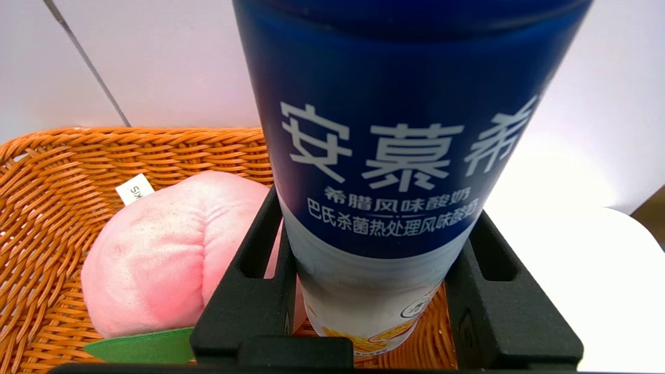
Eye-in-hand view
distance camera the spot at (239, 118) It's roughly 23.3 cm from the lens.
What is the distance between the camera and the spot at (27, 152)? 23.3 cm.
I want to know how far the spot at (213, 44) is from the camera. It's about 19.3 cm away.
